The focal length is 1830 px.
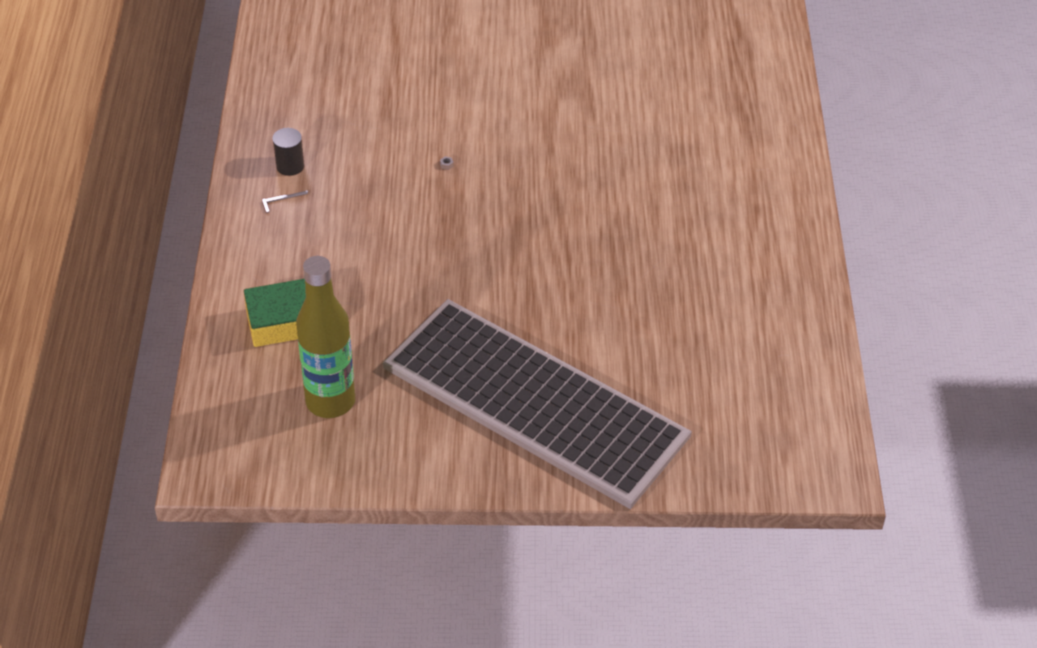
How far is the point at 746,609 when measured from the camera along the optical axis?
9.126ft

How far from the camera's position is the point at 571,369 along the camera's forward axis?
2.202 metres

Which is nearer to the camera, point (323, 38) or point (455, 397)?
point (455, 397)

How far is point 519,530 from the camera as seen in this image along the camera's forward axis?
9.426 ft

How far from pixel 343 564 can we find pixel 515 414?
769mm

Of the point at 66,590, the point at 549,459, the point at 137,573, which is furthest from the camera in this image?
the point at 137,573

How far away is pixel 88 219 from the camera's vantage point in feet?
8.947

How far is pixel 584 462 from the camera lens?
2.106m

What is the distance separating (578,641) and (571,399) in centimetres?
68.8

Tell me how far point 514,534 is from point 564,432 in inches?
30.09

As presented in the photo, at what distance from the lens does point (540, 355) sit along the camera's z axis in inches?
87.11

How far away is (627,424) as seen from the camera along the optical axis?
2148 mm

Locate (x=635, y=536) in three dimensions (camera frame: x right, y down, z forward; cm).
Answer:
(18.4, 33.4, 286.9)

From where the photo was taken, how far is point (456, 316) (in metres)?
2.254

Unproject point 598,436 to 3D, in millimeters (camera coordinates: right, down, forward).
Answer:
(93, 132, 2131)

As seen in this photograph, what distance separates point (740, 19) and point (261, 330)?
903 mm

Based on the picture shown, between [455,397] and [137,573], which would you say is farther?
[137,573]
